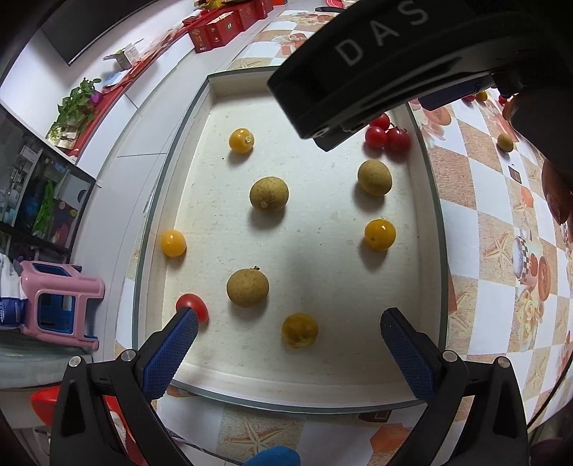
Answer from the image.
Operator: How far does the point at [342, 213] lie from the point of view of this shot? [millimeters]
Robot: 162 millimeters
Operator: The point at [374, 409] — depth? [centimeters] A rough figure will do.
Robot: 10 centimeters
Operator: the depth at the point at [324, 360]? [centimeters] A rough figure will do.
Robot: 14 centimeters
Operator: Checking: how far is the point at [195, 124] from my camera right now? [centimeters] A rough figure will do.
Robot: 18 centimeters
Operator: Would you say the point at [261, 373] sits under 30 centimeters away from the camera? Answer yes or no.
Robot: yes
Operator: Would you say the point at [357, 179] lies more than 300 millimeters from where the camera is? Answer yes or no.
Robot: no
